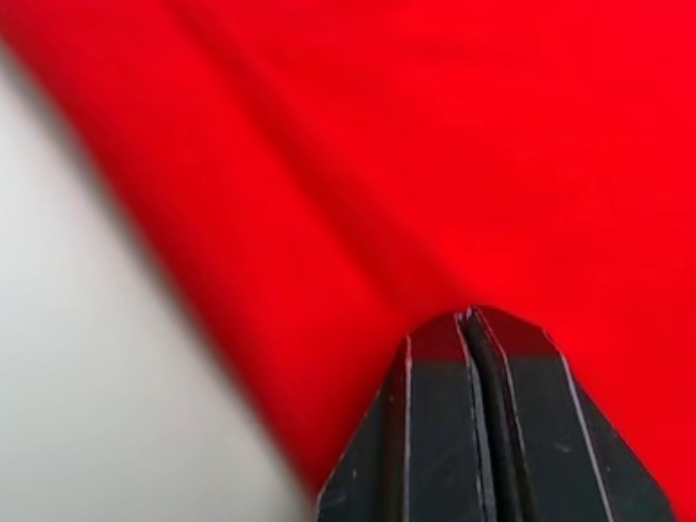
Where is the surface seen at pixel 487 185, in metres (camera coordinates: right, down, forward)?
(0.023, -0.012, 0.113)

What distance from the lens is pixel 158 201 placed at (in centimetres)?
10.7

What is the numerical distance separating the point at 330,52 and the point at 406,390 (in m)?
0.07

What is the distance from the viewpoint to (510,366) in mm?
72

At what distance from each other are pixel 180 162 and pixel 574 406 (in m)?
0.07

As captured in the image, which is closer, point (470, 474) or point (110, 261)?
point (470, 474)

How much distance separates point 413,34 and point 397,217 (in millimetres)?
43

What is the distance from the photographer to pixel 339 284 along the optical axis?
0.333 ft

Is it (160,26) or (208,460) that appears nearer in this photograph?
(208,460)

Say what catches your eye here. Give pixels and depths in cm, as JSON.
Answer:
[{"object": "hem", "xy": [302, 300], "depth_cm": 9.9}]

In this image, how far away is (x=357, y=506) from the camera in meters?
0.06

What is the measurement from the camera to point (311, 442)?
0.09 meters

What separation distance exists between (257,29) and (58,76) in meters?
0.03

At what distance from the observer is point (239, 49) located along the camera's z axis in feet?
0.41

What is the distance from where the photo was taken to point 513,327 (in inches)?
3.27

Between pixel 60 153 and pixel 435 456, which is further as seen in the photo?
pixel 60 153

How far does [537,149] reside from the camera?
0.12 metres

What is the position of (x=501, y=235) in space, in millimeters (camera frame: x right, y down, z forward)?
(24, -4, 108)
